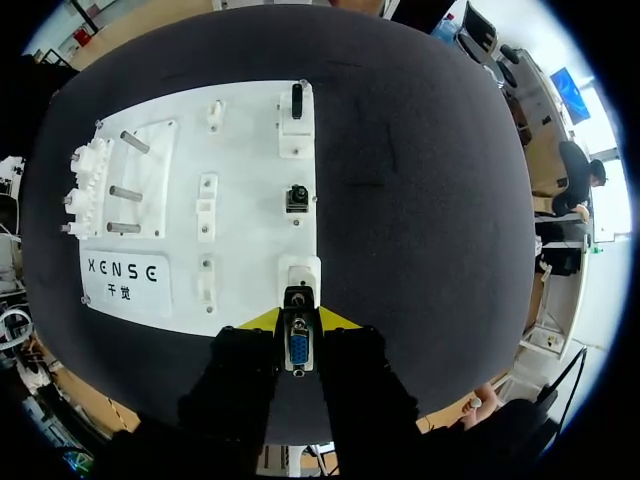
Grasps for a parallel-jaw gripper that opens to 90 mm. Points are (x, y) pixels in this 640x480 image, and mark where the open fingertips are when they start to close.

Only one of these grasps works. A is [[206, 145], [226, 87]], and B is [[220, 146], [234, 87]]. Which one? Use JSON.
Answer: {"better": "A", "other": "slips"}

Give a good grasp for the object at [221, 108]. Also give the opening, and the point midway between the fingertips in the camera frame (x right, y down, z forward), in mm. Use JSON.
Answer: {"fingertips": [[200, 114], [233, 113]], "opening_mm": 35, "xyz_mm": [-90, -118, 169]}

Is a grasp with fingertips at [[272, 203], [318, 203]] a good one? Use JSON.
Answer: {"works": true}

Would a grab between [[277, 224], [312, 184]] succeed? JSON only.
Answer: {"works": true}

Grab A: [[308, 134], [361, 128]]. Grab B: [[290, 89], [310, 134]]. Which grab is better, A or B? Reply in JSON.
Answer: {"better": "B", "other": "misses"}

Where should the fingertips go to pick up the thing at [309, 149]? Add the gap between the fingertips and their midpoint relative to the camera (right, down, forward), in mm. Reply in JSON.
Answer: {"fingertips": [[268, 116], [322, 108]], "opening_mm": 47, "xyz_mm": [-10, -101, 155]}

